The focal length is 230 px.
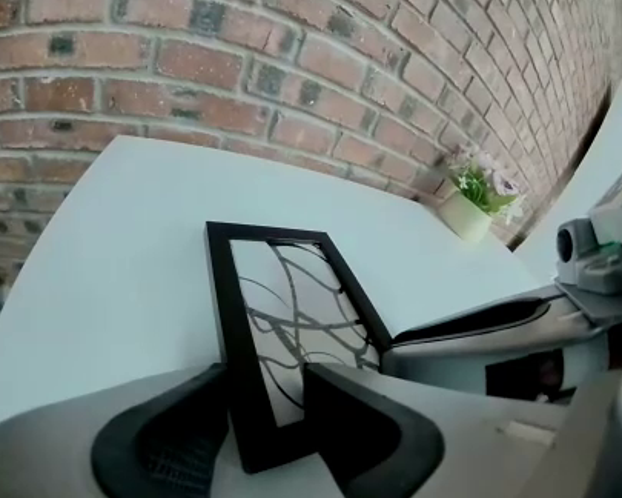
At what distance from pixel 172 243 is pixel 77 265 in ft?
0.211

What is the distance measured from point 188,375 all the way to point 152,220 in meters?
0.122

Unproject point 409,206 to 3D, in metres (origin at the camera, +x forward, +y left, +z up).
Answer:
(0.497, -0.214, 0.091)

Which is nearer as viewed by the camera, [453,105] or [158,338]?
[158,338]

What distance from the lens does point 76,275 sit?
0.088 m

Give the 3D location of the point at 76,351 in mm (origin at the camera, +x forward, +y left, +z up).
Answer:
(66, 105, -48)

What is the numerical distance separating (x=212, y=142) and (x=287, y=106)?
0.408 ft

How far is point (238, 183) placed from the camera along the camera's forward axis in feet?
0.811

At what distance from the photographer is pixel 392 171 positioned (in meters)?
0.490

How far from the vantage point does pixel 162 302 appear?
0.355 ft

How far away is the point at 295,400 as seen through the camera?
113 mm

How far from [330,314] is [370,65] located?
0.376 metres

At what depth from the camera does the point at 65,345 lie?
64 millimetres

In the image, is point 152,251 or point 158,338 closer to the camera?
point 158,338

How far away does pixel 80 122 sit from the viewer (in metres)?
0.190

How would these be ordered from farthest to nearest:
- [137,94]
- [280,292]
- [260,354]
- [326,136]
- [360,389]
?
[326,136], [137,94], [280,292], [260,354], [360,389]

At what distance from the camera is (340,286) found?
0.570ft
